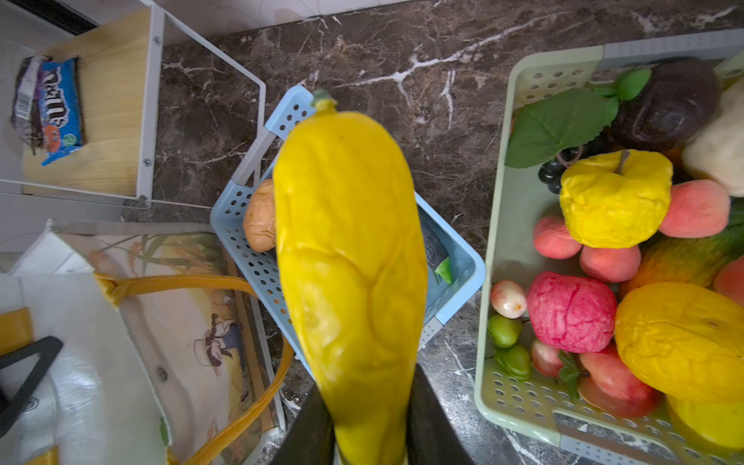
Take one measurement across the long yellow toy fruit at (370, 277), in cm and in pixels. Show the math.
Actual size ≈ 3.7 cm
Edges: (283, 290), (426, 269)
Apparent size = sqrt((426 - 283)^2 + (290 - 269)^2) = 145 px
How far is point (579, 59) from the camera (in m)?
0.210
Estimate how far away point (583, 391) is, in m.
0.237
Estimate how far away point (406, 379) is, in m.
0.067
